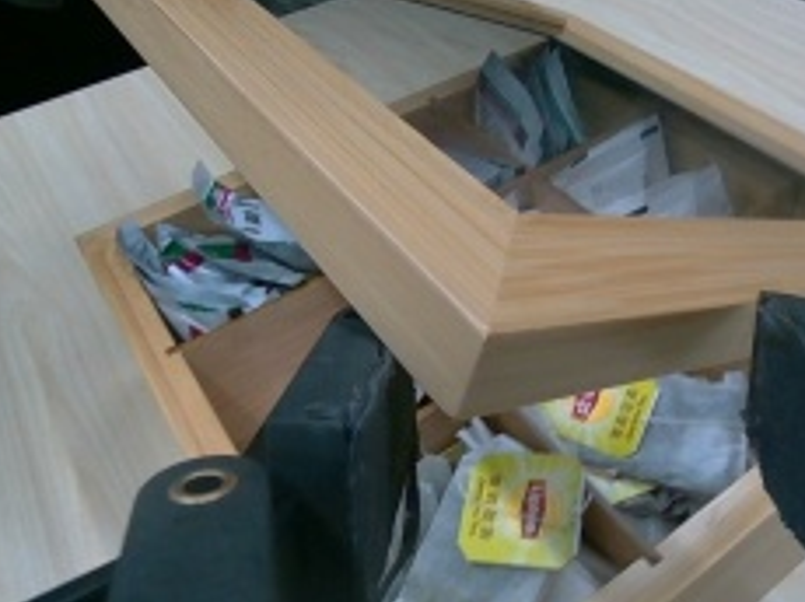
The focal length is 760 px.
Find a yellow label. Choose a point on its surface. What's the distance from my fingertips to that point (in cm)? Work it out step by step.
Where the fingertips would meet: pixel (576, 341), depth ≈ 11.2 cm
Yellow label: pixel (519, 512), depth ≈ 19.0 cm
Ahead = object depth - fingertip depth = 19.0 - 11.2 = 7.8 cm
Right of the fingertips ≈ -0.8 cm
Down from the fingertips ≈ 4.8 cm
Distance = √(ahead² + right² + down²) = √(7.8² + (-0.8)² + 4.8²) = 9.2 cm
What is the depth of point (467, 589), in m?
0.189
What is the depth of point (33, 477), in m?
0.293
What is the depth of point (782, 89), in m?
0.464
